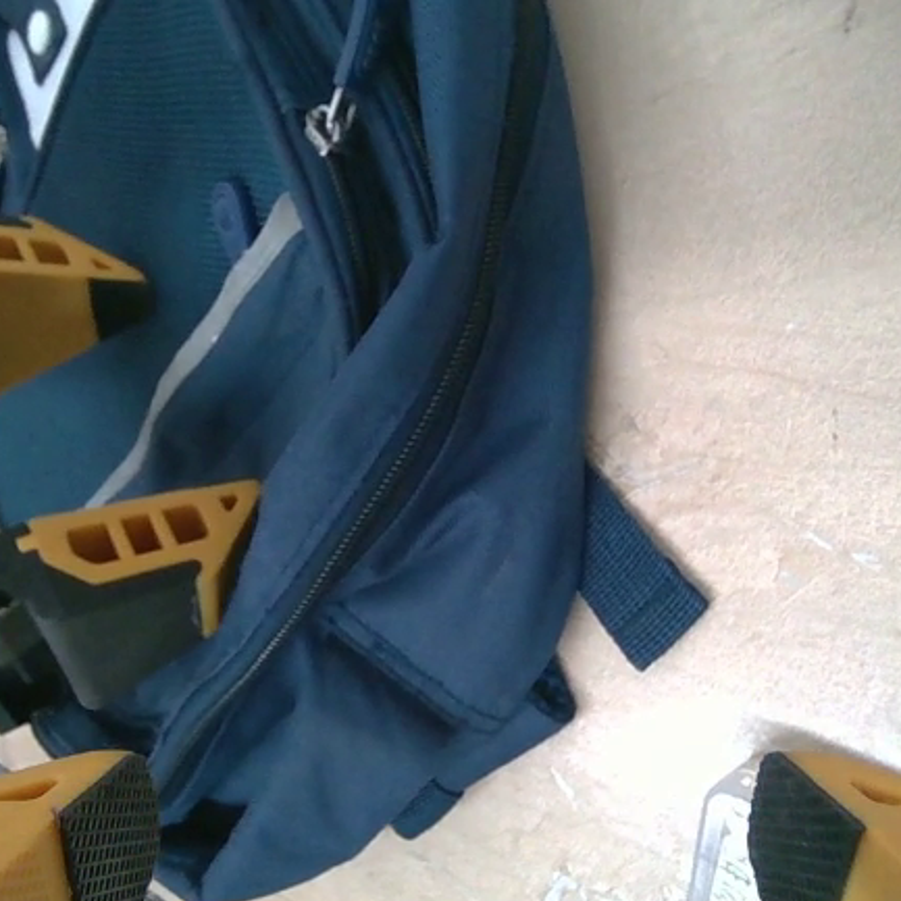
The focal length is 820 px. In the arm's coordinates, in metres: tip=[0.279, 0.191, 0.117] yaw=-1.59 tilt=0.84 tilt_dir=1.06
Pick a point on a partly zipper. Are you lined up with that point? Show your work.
Partly zipper: at (527, 50)
Where the gripper would land if lowered vertically: (811, 633)
Offset right in the picture ≈ -0.049 m
Offset up in the picture ≈ 0.120 m
Picture right, in the arm's axes = (cos(yaw), sin(yaw)) = (cos(-1.59), sin(-1.59)) = (-0.019, -1.000)
Picture up, in the arm's axes = (-sin(yaw), cos(yaw)) = (1.000, -0.019)
Move = offset right * picture right + offset up * picture up = -0.049 * (-0.019, -1.000) + 0.120 * (1.000, -0.019) = (0.121, 0.047) m
Goal = tip + move = (0.279, 0.191) + (0.121, 0.047) = (0.400, 0.238) m
Distance to move = sqrt(0.121^2 + 0.047^2) = 0.130 m
Lined up (within 0.02 m)? 0.130 >= 0.02, so no
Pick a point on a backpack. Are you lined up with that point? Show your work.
Backpack: at (338, 182)
Where the gripper would land if lowered vertically: (811, 633)
Offset right in the picture ≈ -0.079 m
Offset up in the picture ≈ 0.095 m
Picture right, in the arm's axes = (cos(yaw), sin(yaw)) = (cos(-1.59), sin(-1.59)) = (-0.019, -1.000)
Picture up, in the arm's axes = (-sin(yaw), cos(yaw)) = (1.000, -0.019)
Move = offset right * picture right + offset up * picture up = -0.079 * (-0.019, -1.000) + 0.095 * (1.000, -0.019) = (0.097, 0.077) m
Goal = tip + move = (0.279, 0.191) + (0.097, 0.077) = (0.376, 0.268) m
Distance to move = sqrt(0.097^2 + 0.077^2) = 0.124 m
Lined up (within 0.02 m)? 0.124 >= 0.02, so no
